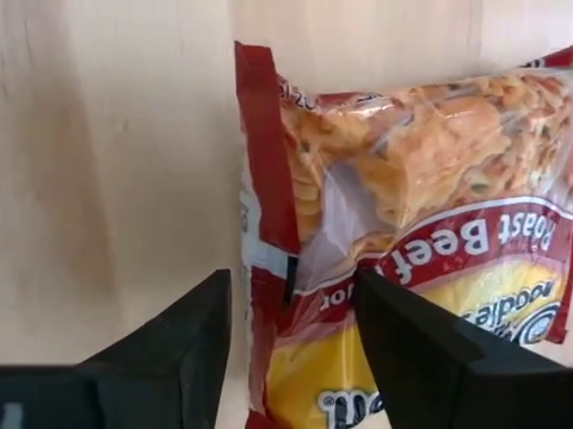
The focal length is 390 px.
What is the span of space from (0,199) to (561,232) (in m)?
0.161

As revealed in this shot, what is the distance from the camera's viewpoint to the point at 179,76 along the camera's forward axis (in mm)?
101

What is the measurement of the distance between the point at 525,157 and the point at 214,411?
10.8 cm

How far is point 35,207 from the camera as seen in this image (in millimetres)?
92

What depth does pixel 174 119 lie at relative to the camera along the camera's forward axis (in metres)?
0.103

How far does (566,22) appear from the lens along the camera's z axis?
0.160 meters

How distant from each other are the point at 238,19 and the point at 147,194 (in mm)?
54

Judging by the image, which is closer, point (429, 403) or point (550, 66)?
point (429, 403)

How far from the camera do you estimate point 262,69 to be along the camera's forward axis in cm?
7.8

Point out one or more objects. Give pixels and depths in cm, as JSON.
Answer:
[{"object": "bench", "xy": [61, 155], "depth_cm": 9.2}]

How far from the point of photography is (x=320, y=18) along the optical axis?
114 mm

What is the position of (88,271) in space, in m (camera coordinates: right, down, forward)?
(-0.054, 0.015, 0.101)

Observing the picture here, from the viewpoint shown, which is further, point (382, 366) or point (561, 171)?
point (561, 171)

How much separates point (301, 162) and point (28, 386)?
0.064 meters

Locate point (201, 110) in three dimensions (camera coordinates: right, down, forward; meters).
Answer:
(-0.024, -0.029, 0.105)

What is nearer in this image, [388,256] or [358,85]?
[388,256]

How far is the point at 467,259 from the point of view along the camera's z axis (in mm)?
108

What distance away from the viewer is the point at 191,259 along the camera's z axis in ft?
0.373
